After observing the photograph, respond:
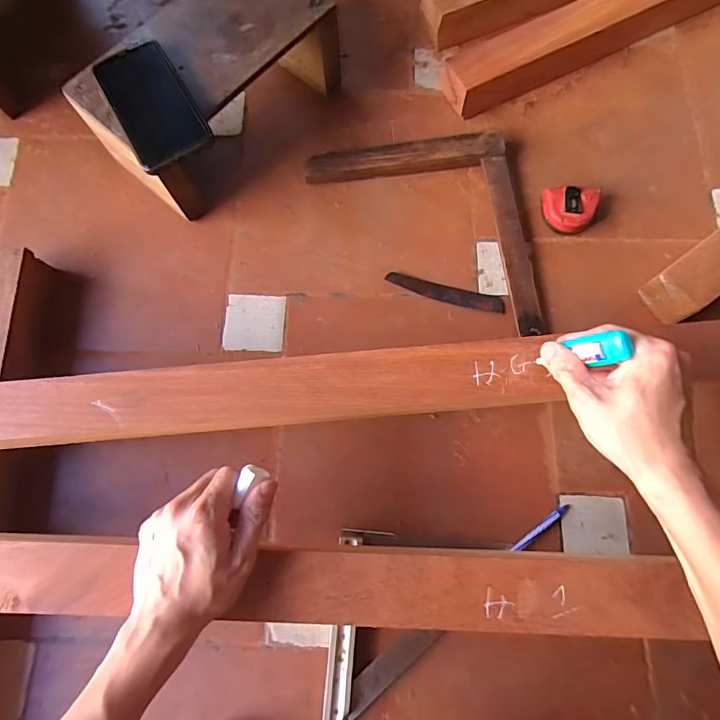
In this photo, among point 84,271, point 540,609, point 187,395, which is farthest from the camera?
point 84,271

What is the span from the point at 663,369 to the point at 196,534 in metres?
0.350

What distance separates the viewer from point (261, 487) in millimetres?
370

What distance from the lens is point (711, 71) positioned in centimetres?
63.3

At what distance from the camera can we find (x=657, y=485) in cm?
30.1

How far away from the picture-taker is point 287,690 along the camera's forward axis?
44.5 cm

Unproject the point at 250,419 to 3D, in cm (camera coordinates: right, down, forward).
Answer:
(-10.1, 5.5, 42.3)

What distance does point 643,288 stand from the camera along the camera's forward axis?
539mm

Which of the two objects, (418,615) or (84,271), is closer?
(418,615)

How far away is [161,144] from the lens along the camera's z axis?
471 millimetres

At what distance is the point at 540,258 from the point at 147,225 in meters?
0.498

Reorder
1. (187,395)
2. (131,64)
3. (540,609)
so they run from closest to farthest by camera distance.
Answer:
1. (540,609)
2. (187,395)
3. (131,64)

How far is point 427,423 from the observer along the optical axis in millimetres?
512

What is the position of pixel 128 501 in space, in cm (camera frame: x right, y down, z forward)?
(-24.3, 14.9, 48.6)

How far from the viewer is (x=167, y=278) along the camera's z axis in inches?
22.31

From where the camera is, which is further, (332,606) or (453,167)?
(453,167)

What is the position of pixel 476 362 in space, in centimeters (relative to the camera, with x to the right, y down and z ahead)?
(10.7, 0.2, 42.4)

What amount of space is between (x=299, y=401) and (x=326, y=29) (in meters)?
0.456

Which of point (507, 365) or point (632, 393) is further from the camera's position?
point (507, 365)

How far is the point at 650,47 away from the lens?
0.644m

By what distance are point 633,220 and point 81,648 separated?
779 millimetres

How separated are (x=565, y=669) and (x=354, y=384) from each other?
1.121 feet

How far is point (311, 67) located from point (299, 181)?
14.7cm
